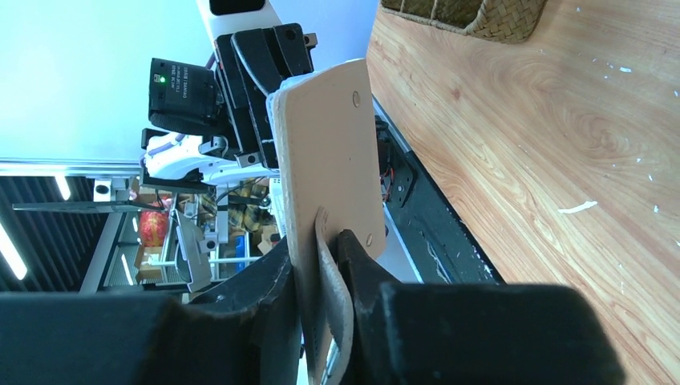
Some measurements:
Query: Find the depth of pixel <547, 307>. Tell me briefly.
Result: Maybe 0.03 meters.
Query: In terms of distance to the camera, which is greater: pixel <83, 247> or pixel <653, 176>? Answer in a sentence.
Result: Pixel <83, 247> is the more distant one.
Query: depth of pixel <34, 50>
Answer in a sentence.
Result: The depth is 0.65 meters.
